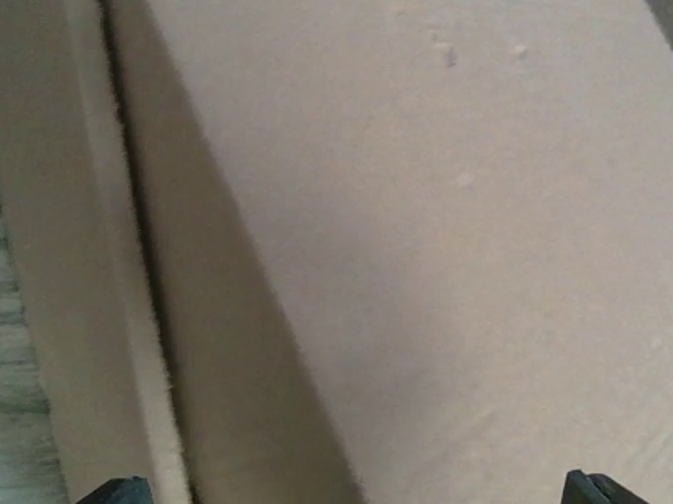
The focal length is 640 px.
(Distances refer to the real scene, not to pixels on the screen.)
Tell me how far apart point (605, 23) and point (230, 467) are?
0.696 ft

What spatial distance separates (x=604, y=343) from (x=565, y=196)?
0.043 m

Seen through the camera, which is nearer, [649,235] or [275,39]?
[275,39]

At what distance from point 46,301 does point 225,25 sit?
0.264ft

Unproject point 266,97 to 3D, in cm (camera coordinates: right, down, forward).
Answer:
(-1.3, -2.9, 12.2)

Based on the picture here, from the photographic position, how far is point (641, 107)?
0.778 ft

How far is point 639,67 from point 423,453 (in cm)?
20.1

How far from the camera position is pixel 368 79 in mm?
142

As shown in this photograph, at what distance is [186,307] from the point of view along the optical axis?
0.125m

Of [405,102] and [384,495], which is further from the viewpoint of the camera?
[405,102]

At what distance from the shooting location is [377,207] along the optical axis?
131mm

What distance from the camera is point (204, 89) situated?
113 mm

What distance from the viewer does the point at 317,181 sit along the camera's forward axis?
4.83 inches

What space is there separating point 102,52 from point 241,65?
0.026m

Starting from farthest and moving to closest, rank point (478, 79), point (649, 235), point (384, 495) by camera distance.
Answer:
point (649, 235) > point (478, 79) > point (384, 495)

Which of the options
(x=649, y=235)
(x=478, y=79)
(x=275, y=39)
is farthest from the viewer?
(x=649, y=235)

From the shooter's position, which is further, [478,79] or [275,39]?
[478,79]

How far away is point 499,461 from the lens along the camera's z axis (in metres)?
0.128

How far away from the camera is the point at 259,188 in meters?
0.114

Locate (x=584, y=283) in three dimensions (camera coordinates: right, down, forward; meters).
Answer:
(0.068, 0.009, 0.172)

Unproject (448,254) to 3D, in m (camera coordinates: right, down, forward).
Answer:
(0.025, 0.001, 0.140)

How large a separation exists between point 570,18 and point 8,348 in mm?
205

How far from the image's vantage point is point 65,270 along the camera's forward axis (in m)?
0.142
